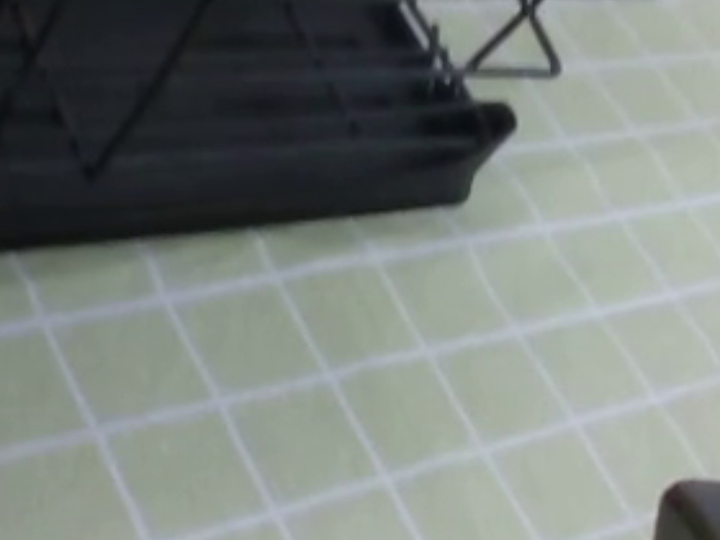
Prompt: The spot at pixel (315, 528) from the spot at pixel (448, 91), distance in cm? Roughly is fine.
Response: 22 cm

Prompt: How much distance lies between the spot at pixel (513, 433) and the spot at pixel (495, 289), point to point in cm? Roughly is fine.
Response: 7 cm

Prompt: What's the distance to the spot at pixel (448, 91) from the camera position in cm? Roughly is fine.
Response: 65 cm

Prompt: camera distance: the spot at pixel (502, 160) less than the spot at pixel (513, 433)? True or false?
Response: false

